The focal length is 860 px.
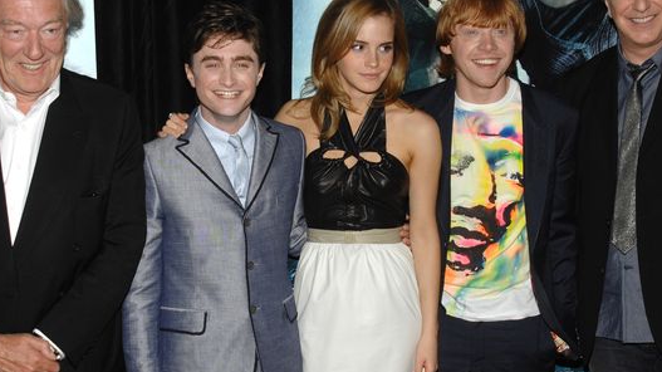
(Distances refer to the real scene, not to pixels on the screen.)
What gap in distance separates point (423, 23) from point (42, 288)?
1.92 meters

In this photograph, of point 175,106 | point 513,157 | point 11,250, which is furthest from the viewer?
point 175,106

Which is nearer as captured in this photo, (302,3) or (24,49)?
(24,49)

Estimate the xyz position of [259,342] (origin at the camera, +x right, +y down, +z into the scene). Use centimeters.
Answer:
(-20, 43, 237)

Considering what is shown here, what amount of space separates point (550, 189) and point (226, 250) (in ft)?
3.38

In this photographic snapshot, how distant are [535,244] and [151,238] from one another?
1.15m

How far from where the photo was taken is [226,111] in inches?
93.7

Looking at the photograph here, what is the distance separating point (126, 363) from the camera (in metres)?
2.37

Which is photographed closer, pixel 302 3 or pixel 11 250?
pixel 11 250

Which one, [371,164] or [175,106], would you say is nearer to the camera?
[371,164]

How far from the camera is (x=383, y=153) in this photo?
2562mm

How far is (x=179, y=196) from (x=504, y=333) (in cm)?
107

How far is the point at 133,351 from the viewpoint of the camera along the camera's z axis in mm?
2332

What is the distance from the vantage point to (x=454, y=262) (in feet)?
8.80

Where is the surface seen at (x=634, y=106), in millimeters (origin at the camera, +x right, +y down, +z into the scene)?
(933, -245, 2653)

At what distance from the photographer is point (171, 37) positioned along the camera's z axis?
3273mm

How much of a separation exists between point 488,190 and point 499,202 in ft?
0.17

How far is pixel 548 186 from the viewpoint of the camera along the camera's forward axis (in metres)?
2.65

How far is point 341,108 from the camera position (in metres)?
2.63

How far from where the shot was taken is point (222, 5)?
2.48m

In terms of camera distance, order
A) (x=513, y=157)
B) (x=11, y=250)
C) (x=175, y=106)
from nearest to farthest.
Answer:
(x=11, y=250), (x=513, y=157), (x=175, y=106)

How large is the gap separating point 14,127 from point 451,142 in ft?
4.23

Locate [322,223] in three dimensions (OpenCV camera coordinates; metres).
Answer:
(-0.03, 0.11, 2.56)
